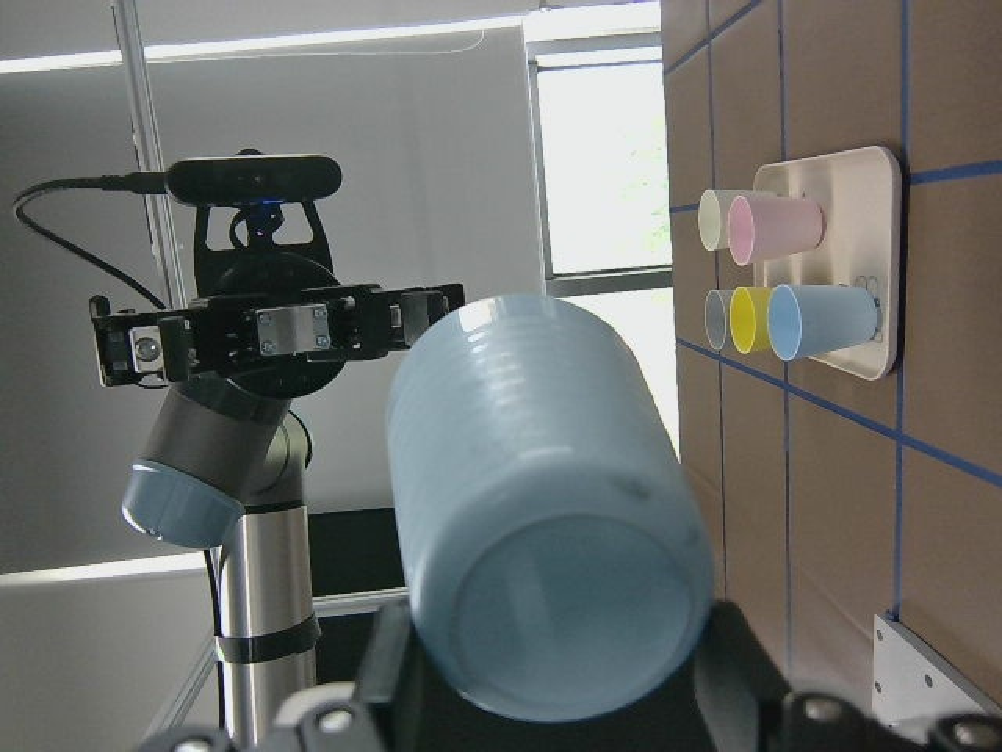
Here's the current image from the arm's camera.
The image puts the pale blue IKEA cup near 816,320 at a depth of 69 cm.
The pale blue IKEA cup near 816,320 is approximately 7 cm in width.
